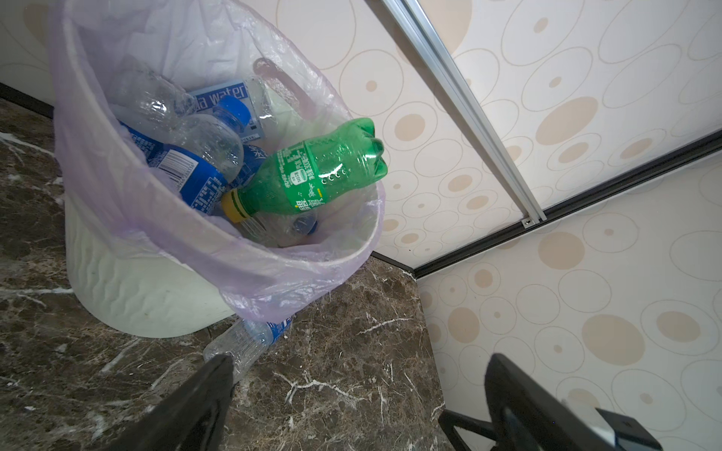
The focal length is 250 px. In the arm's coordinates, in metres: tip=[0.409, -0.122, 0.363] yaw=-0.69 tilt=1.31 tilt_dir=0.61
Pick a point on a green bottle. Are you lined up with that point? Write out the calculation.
Green bottle: pixel (334, 163)
Going straight down, the gripper lands at: (124, 436)
Error right in the picture ≈ 0.011 m
Error up in the picture ≈ 0.170 m
Picture right, in the arm's axes = (cos(yaw), sin(yaw)) = (cos(-0.69), sin(-0.69)) = (0.771, -0.637)
Picture up, in the arm's axes = (-sin(yaw), cos(yaw)) = (0.637, 0.771)
Move = error right * picture right + error up * picture up = 0.011 * (0.771, -0.637) + 0.170 * (0.637, 0.771) = (0.117, 0.124) m
Target = tip + move = (0.409, -0.122) + (0.117, 0.124) = (0.526, 0.002) m
Length of the move = sqrt(0.117^2 + 0.124^2) = 0.170 m
Lined up (within 0.02 m)? 0.170 >= 0.02, so no
